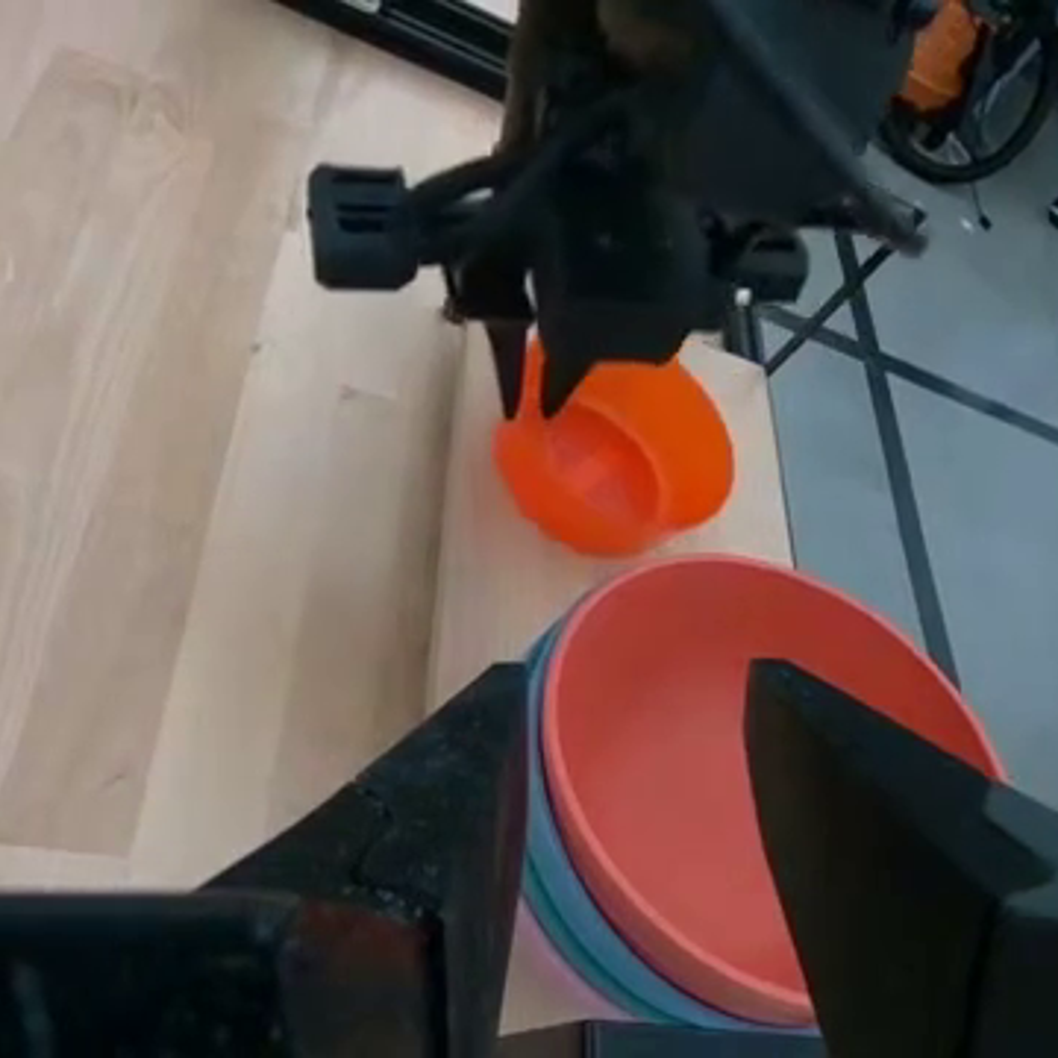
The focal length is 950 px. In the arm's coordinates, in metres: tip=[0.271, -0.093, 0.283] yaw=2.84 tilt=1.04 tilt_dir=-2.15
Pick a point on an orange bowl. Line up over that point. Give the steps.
Orange bowl: pixel (609, 456)
Where the gripper would land: (205, 1037)
Offset right in the picture ≈ 0.139 m
Offset up in the picture ≈ 0.268 m
Picture right, in the arm's axes = (cos(yaw), sin(yaw)) = (cos(2.84), sin(2.84)) = (-0.955, 0.297)
Picture up, in the arm's axes = (-sin(yaw), cos(yaw)) = (-0.297, -0.955)
Move = offset right * picture right + offset up * picture up = 0.139 * (-0.955, 0.297) + 0.268 * (-0.297, -0.955) = (-0.212, -0.215) m
Target = tip + move = (0.271, -0.093) + (-0.212, -0.215) = (0.059, -0.308) m
Length of the move = sqrt((-0.212)^2 + (-0.215)^2) = 0.302 m
Lined up before moving (within 0.02 m)? 0.302 >= 0.02, so no
